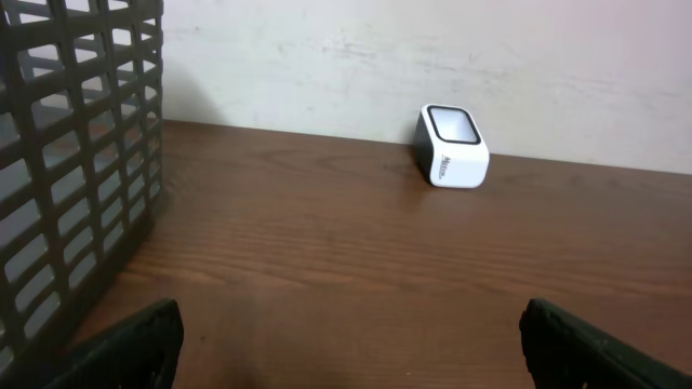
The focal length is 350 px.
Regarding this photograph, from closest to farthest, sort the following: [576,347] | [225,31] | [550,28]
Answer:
[576,347] → [225,31] → [550,28]

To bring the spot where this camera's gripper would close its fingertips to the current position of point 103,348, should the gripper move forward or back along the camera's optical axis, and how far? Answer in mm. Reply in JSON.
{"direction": "back", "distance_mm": 26}

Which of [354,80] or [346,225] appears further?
[354,80]

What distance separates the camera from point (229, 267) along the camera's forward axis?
32.2 cm

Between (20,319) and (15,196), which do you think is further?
(20,319)

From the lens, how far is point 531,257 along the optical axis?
411 millimetres

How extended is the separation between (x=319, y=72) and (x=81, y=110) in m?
0.386

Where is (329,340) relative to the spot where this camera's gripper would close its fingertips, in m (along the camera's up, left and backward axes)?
(-0.081, 0.014, -0.180)

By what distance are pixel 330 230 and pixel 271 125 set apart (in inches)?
10.27

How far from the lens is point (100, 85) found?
232 millimetres

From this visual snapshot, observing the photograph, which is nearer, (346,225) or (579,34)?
(346,225)

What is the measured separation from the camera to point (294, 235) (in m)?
0.375

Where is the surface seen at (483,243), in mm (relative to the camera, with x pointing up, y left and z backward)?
(-58, -163, -420)

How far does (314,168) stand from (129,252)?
0.261 meters

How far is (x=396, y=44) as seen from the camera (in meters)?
0.526

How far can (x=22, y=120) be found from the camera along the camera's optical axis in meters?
0.156

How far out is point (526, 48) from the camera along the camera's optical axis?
0.545 m

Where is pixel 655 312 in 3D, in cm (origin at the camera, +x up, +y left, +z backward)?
(-12.4, -32.5, -36.7)

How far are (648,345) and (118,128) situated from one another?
0.484 m

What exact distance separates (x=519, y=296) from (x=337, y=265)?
0.612 feet

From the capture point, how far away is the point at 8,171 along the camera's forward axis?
163mm

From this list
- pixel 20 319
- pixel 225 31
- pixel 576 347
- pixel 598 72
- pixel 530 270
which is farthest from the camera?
pixel 598 72

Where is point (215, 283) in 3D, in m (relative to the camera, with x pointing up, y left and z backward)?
(-0.077, 0.115, -0.304)

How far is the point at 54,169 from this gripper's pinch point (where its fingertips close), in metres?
0.181

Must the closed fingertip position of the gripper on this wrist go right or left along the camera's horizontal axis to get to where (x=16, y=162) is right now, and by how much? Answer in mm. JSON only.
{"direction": "left", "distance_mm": 156}

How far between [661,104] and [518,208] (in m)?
0.377

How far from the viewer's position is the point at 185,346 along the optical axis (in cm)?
25.1
